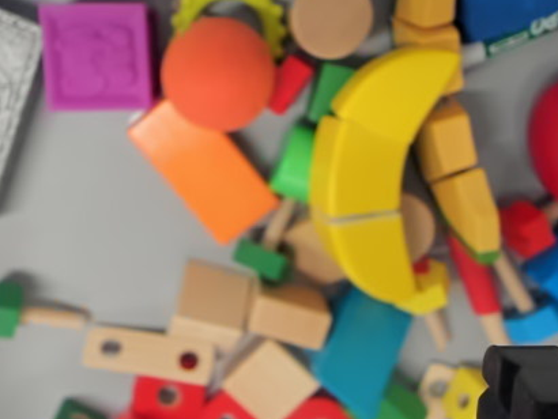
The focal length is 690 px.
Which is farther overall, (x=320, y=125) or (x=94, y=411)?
(x=94, y=411)

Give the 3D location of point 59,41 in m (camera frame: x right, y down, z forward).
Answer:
(-0.113, -0.087, 0.347)

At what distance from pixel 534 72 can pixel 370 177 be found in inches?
5.55

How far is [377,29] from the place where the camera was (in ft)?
1.325

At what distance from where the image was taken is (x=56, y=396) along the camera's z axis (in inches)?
17.81

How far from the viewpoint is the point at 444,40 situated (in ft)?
1.200

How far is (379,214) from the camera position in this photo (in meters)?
0.361

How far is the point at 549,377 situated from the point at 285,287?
0.319m

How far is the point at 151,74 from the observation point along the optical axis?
0.364 m

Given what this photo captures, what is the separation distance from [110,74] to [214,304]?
0.156m

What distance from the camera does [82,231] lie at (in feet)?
1.394

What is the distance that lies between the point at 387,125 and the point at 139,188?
16.0 centimetres

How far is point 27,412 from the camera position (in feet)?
1.488

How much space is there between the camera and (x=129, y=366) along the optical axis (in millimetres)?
436

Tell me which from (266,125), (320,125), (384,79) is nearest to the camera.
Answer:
(384,79)

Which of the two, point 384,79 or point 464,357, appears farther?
point 464,357

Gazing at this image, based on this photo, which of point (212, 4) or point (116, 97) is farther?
point (212, 4)

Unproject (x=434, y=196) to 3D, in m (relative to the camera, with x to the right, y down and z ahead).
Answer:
(0.092, -0.008, 0.414)

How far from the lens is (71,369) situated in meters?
0.448

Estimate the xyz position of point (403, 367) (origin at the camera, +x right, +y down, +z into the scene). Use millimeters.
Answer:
(81, 104, 465)

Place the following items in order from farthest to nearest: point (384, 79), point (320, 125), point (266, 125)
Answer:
point (266, 125)
point (320, 125)
point (384, 79)

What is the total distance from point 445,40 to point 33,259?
27.7 centimetres

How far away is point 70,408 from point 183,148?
188mm
